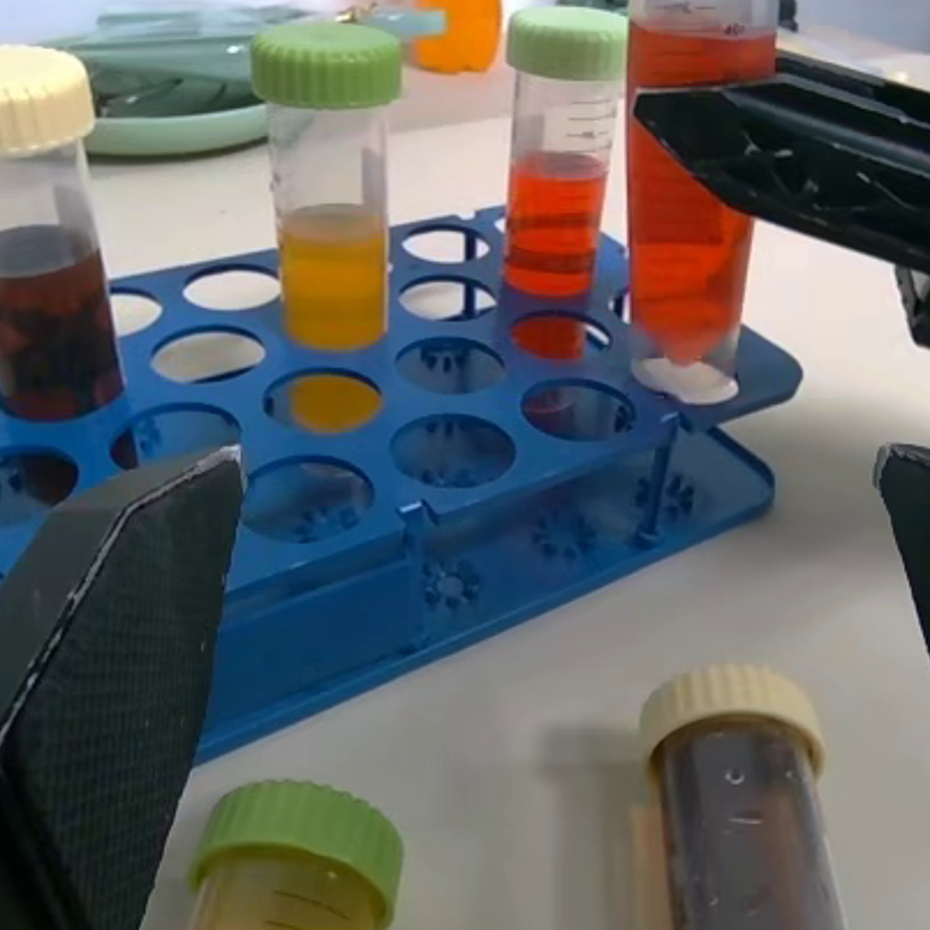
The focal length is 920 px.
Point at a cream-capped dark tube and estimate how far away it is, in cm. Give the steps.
Location: (734, 743)
Endpoints: (663, 823), (817, 803)
Span in pixels = √((817 - 663)² + (823 - 803)²) = 155 px
Actual span ≈ 2.6 cm
Distance from the camera = focal length × actual span / span in pixels = 920 × 2.6 / 155 = 15.4 cm
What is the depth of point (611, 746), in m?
0.191
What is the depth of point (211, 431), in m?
0.210
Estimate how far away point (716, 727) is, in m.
0.164
